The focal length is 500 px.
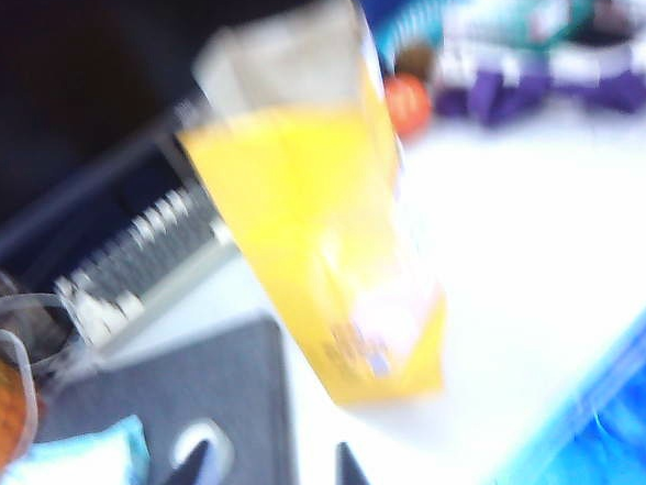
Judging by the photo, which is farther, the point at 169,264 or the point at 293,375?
the point at 169,264

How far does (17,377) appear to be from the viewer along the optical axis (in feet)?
1.76

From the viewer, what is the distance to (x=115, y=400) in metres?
0.52

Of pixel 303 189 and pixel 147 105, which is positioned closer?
pixel 303 189

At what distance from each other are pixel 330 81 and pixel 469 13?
1.194 feet

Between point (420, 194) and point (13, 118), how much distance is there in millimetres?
434

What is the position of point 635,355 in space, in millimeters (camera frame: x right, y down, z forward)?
(229, 83, 366)

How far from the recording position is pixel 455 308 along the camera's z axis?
1.503 ft

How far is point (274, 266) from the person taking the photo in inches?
11.77

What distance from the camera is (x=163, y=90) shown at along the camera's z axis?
22.37 inches

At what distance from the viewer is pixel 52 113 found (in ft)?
1.67

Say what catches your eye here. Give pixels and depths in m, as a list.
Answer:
- blurred bag (313, 235): 0.283 m
- dark mat (182, 390): 0.488 m

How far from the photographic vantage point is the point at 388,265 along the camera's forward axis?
30.6 centimetres

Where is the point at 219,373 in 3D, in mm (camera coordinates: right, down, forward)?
(-102, 128, 487)

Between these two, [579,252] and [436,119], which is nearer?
[579,252]

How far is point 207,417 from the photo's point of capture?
1.489 ft

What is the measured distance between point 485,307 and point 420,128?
305 mm

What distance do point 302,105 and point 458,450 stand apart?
0.28 m
